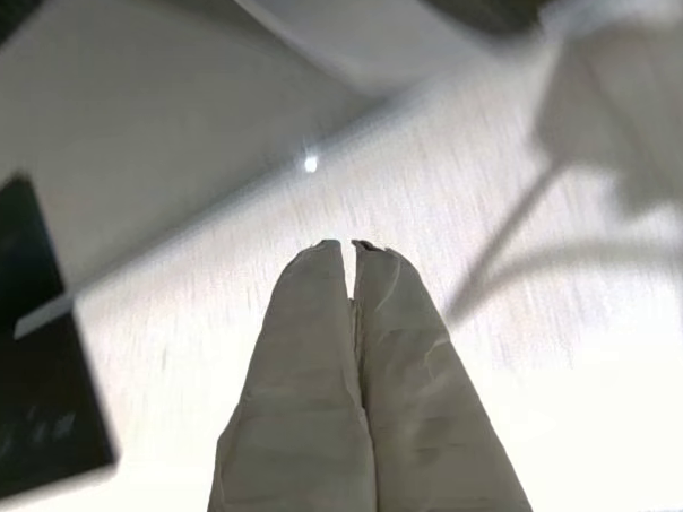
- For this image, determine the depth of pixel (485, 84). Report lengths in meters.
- 0.365 m
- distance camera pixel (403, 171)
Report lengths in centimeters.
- 38.9 cm
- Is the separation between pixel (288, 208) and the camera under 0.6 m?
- yes
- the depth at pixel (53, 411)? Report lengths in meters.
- 0.542 m
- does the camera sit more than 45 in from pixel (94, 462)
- no
